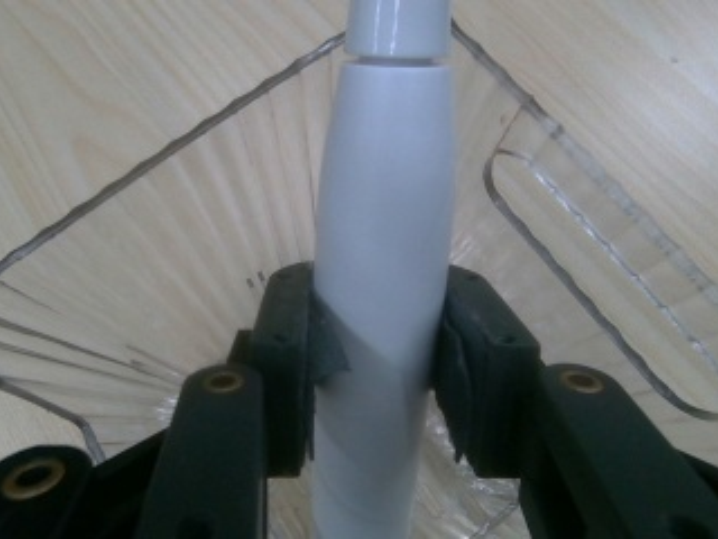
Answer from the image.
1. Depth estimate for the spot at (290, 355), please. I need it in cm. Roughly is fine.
Roughly 7 centimeters.
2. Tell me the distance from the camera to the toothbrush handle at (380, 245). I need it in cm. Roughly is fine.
Roughly 8 centimeters.
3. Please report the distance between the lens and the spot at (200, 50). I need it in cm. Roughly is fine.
Roughly 22 centimeters.
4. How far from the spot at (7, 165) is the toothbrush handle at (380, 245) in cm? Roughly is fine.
Roughly 19 centimeters.
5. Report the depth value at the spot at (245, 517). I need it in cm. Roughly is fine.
Roughly 5 centimeters.
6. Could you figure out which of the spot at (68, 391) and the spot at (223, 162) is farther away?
The spot at (223, 162).
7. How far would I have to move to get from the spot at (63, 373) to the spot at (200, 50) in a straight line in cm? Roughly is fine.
Roughly 15 centimeters.
